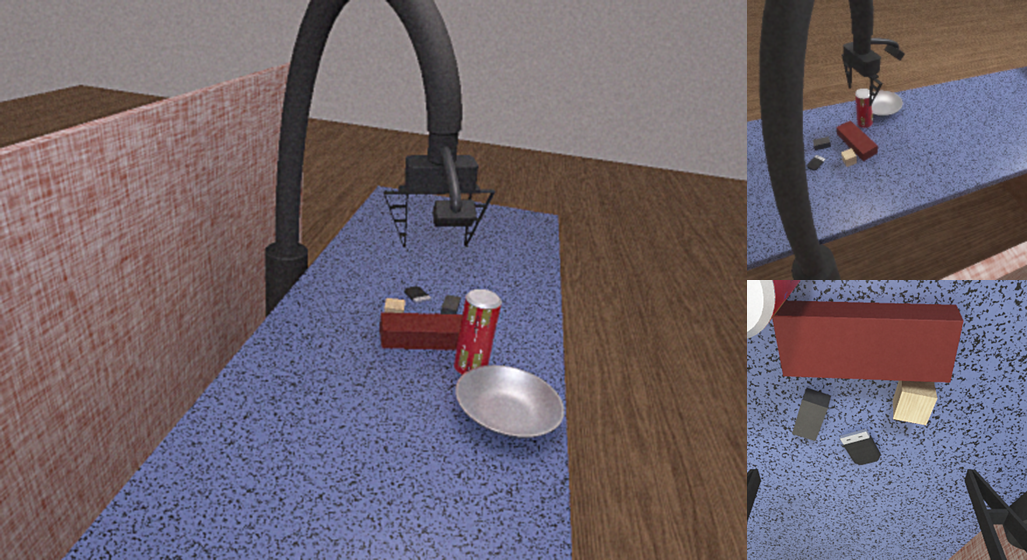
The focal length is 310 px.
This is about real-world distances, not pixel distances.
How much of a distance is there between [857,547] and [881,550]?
0.04 m

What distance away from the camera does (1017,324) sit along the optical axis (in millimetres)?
283

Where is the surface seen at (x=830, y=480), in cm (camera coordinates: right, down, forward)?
(-7.9, 8.3, 42.4)

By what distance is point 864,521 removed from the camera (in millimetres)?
487

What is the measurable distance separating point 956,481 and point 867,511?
5.66 inches

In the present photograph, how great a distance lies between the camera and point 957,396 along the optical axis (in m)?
0.33

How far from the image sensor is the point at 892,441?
1.232ft

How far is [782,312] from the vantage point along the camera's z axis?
24.6cm

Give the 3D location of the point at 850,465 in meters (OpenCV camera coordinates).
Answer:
(-0.048, 0.060, 0.404)

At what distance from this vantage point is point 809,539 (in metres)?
0.53

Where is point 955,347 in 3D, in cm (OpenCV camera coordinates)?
(5.6, -5.9, 25.8)

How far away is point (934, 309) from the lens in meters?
0.26

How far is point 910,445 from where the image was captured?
380 millimetres

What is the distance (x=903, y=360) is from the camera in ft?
0.87

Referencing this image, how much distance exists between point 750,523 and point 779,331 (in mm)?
378
